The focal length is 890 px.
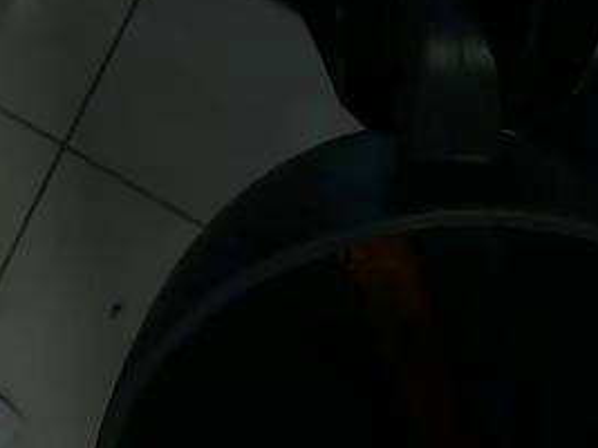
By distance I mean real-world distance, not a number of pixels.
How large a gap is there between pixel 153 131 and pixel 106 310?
142mm

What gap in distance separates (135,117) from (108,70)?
0.125ft

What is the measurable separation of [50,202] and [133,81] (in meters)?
0.112

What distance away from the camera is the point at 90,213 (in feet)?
2.193

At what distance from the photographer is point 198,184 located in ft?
2.135

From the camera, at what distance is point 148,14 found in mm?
632

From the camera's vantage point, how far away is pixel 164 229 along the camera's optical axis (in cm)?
66.2

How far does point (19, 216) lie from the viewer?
678 mm

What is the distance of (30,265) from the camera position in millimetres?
684

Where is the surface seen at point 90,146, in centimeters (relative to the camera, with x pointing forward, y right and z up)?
(65.8, -15.0, 5.6)

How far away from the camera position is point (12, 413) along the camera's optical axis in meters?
0.709

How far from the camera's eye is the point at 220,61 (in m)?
0.630

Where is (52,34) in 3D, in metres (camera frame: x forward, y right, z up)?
(0.646, -0.174, 0.135)

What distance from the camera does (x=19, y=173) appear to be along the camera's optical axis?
671 mm

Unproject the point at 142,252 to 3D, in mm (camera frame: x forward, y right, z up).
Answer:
(668, -115, -20)
